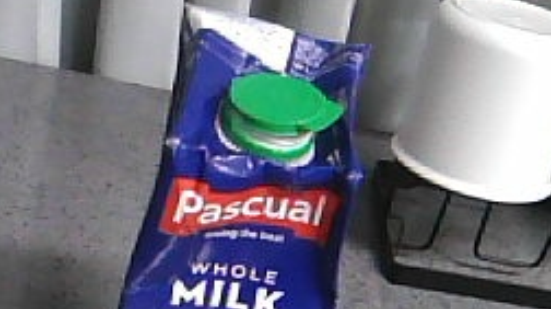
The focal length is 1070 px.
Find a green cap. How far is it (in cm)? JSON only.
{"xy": [272, 115], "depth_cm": 32.3}
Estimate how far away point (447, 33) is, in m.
0.556
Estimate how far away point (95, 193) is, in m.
0.628
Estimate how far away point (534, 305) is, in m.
0.642
